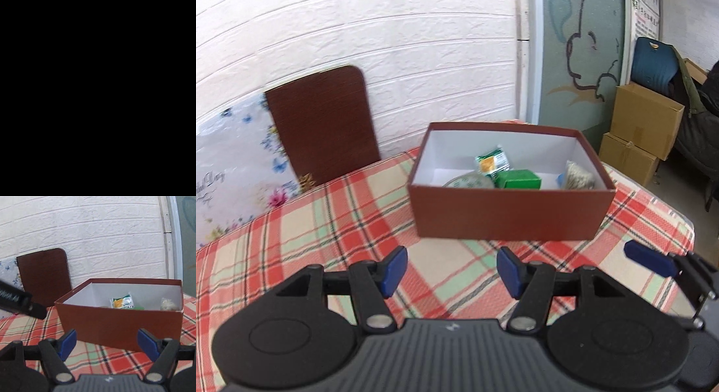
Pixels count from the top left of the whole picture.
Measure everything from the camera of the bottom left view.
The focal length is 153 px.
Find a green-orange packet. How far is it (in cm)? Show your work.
Position in the image: (122, 301)
Edge pixels: (112, 305), (132, 300)
Size in the image = √((132 − 112)² + (305 − 300)²) = 21 px
Real size ≈ 6.0 cm
Depth = focal length × real size ÷ size in the image = 153 × 6.0 ÷ 21 = 43.7 cm
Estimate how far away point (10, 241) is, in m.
0.516
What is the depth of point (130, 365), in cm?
26.5
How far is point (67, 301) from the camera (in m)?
0.386
